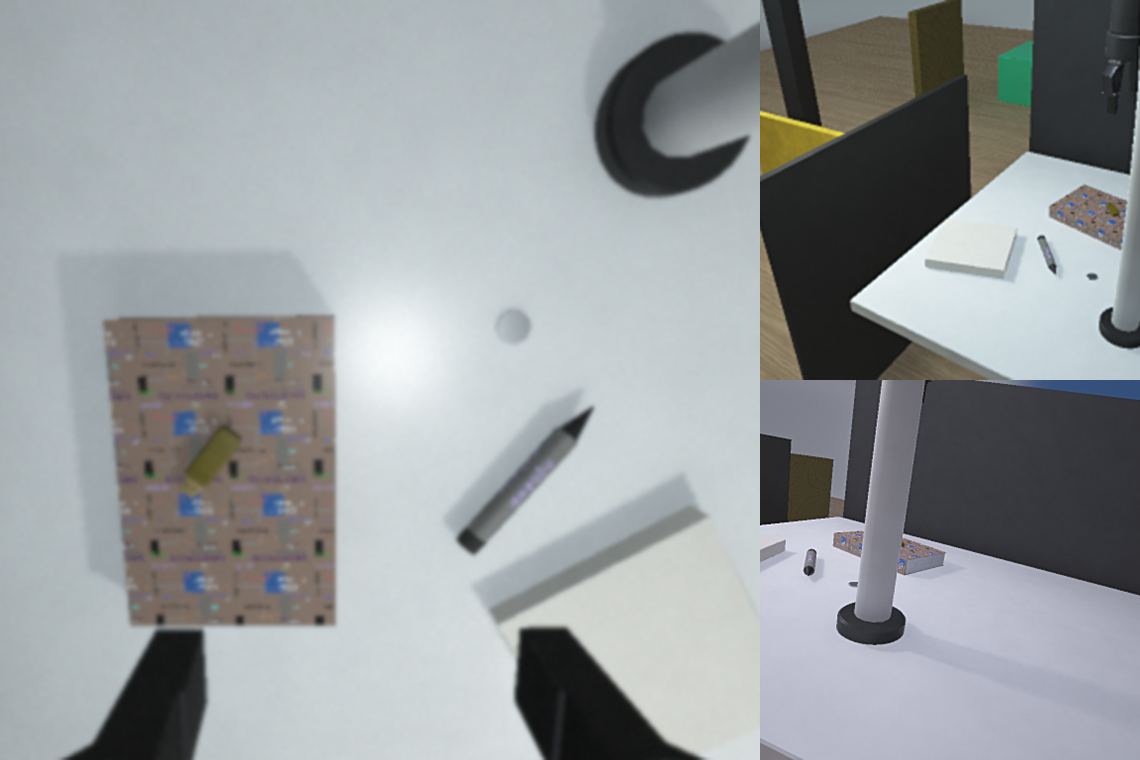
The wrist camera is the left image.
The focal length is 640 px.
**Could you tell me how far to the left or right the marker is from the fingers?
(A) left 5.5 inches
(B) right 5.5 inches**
B

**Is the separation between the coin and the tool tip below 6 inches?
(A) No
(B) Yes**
A

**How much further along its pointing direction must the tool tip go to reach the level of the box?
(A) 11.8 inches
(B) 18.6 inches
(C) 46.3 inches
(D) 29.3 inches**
A

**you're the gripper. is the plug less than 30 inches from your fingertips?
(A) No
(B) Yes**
B

